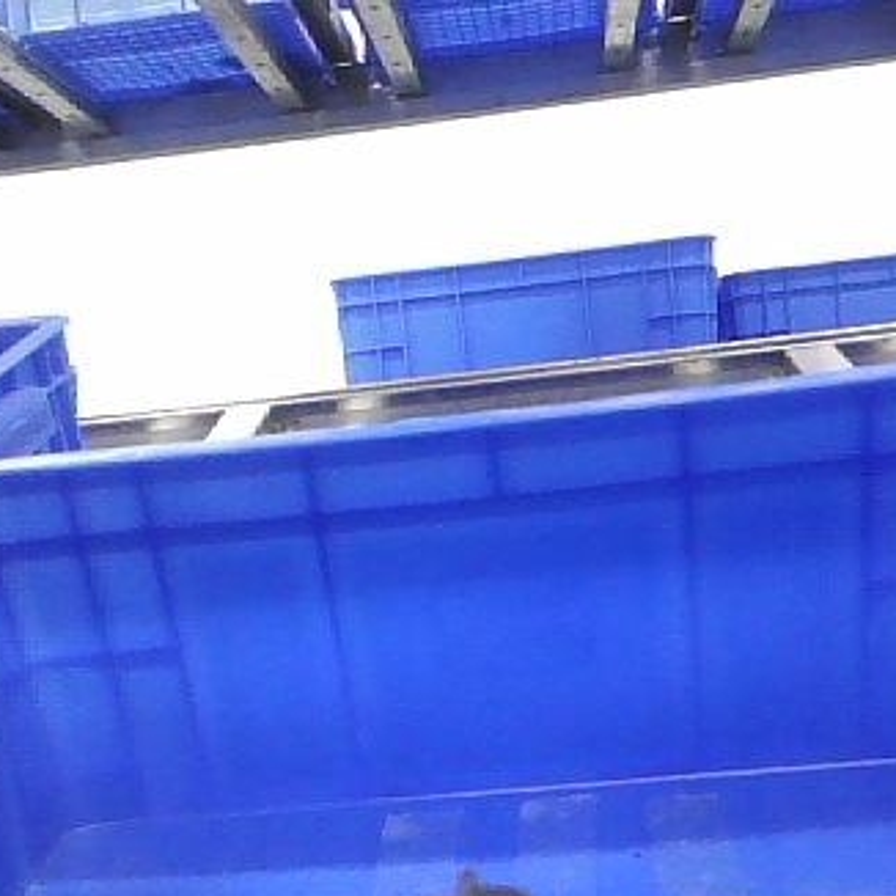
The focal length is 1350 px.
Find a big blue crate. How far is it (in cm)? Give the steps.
Location: (641, 295)
Edge pixels: (342, 332), (713, 288)
Size in the image = √((713 − 342)² + (332 − 288)²) = 374 px
True size ≈ 42.4 cm
Depth = focal length × true size / size in the image = 1350 × 42.4 / 374 = 153.0 cm
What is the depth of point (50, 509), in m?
0.518
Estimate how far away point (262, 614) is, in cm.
52.8
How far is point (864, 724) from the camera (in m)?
0.535
